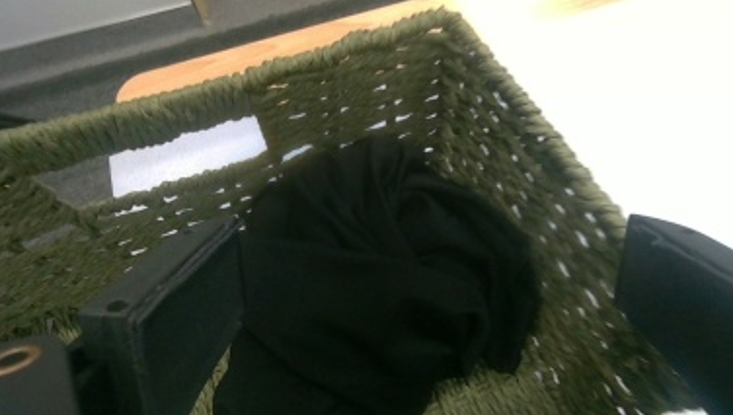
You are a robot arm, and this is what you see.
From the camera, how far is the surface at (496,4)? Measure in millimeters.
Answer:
It's 381 mm away.
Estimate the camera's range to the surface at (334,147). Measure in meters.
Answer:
It's 0.20 m away.
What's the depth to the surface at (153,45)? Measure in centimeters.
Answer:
Close to 125 cm.
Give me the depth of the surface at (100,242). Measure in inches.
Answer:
The depth is 8 in.
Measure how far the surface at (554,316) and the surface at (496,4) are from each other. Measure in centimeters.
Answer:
About 31 cm, straight-line.
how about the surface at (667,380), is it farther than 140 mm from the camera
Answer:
no
